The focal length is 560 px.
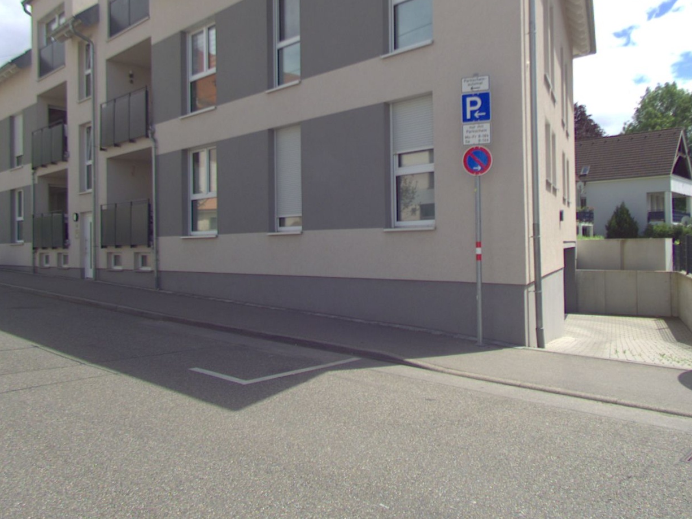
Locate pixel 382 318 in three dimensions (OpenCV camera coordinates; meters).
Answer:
(0.63, 0.97, 9.66)

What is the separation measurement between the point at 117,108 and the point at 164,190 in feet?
12.4

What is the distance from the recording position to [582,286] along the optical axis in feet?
63.3

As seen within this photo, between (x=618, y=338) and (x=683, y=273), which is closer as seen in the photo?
(x=618, y=338)

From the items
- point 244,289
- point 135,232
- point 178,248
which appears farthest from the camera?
point 135,232

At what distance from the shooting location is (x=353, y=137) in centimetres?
1002

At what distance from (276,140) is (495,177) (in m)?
5.31

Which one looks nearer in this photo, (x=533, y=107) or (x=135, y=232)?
(x=533, y=107)

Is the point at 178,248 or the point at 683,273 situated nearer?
the point at 178,248

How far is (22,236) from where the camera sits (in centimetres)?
2223

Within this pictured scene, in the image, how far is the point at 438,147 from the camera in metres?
8.78

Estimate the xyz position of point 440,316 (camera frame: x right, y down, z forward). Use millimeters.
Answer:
(1486, 871, 8881)

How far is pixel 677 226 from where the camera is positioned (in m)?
44.8

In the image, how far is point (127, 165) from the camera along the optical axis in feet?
57.1

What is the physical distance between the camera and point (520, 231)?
788 cm

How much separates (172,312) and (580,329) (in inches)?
429

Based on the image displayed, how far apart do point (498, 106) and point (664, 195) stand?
52.4m

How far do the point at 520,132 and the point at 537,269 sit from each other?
191 cm

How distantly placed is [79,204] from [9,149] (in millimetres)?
7306

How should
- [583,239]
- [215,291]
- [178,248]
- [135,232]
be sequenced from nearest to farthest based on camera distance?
[215,291], [178,248], [135,232], [583,239]

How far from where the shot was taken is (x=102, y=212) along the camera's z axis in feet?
55.0

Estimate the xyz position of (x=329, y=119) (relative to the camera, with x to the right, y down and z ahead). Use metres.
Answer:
(-0.32, -2.55, 10.45)

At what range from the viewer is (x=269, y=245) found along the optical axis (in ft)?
38.4
